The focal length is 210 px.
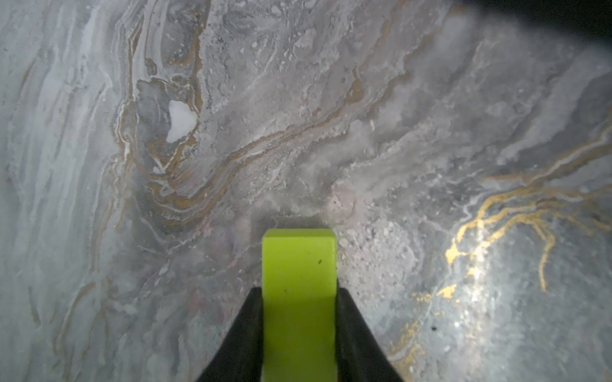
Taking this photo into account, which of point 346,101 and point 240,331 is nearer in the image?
point 240,331

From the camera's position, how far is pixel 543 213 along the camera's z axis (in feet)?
0.270

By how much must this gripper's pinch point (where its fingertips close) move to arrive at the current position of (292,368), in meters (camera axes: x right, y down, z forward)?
(-0.003, 0.016, -0.014)

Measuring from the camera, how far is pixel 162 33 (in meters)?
0.110

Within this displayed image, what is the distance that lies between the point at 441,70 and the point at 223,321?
14.5 cm

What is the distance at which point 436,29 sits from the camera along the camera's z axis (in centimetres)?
8.8

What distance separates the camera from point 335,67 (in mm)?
95

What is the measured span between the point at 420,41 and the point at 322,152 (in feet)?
0.193

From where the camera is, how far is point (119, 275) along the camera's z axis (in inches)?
4.57

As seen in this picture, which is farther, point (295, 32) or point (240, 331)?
point (295, 32)

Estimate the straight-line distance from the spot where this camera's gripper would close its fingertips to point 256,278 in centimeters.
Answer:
2.3

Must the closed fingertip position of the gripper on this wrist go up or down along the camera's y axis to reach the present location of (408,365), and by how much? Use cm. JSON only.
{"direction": "down", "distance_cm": 2.2}

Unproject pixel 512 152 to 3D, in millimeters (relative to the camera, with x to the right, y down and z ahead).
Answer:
(83, -10, 84)

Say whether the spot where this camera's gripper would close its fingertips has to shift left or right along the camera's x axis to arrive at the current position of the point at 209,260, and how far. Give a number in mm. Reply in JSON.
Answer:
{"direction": "left", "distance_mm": 46}

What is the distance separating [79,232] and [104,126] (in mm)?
58

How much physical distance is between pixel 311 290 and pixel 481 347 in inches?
2.85

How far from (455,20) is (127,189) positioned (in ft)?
0.562

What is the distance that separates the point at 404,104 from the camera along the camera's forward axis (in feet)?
0.297

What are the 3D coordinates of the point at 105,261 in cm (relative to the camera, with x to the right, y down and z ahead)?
(-10.7, 4.2, 11.7)

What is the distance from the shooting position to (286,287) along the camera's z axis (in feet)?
0.263

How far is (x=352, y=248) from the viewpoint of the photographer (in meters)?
0.093

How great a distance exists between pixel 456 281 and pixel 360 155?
6.1 centimetres

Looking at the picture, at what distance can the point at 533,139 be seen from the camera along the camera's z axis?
3.25 inches

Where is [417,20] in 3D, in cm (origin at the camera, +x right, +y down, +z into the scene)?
(4.9, -6.2, 8.9)
